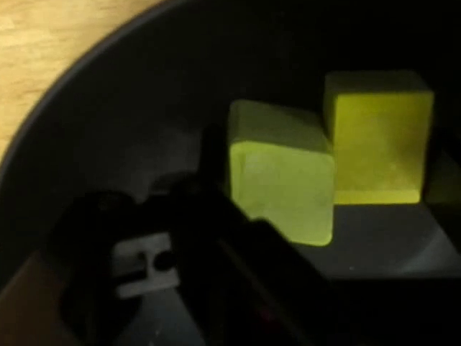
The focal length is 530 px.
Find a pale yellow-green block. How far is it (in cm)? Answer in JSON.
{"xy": [376, 100], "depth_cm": 14.4}
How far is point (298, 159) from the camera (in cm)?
14.4
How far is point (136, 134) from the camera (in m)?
0.159
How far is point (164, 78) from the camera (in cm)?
14.9
